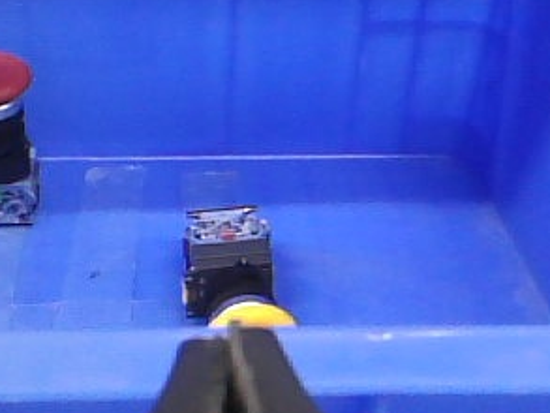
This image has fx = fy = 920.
Could you check which is nearer to the camera, the yellow button at (x=233, y=267) or point (x=355, y=121)? Answer: the yellow button at (x=233, y=267)
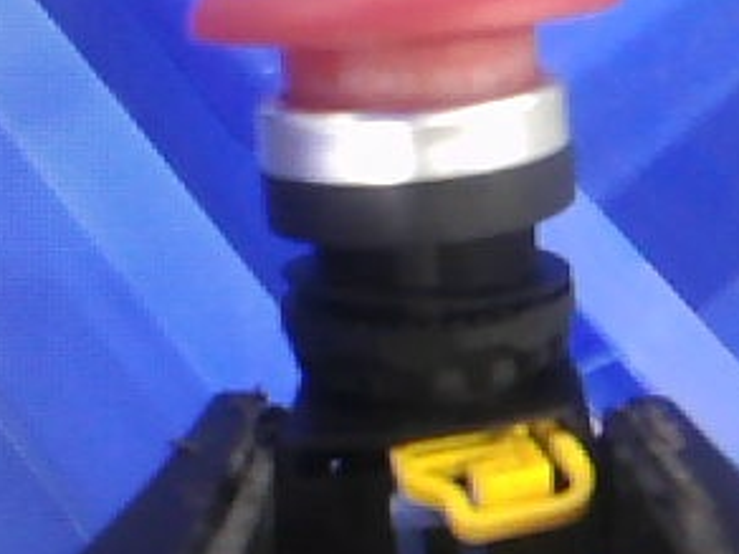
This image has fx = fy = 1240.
Could you check which is nearer to the camera, the red button at (x=403, y=3) or point (x=583, y=34)? Answer: the red button at (x=403, y=3)
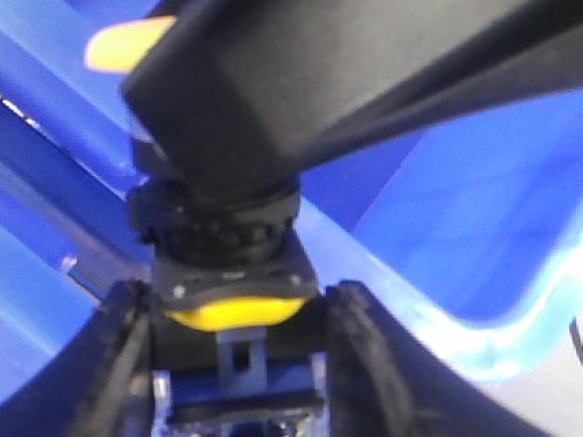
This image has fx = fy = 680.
Could you check which is nearer to the camera, the yellow button at (x=234, y=312) or point (x=77, y=296)? Answer: the yellow button at (x=234, y=312)
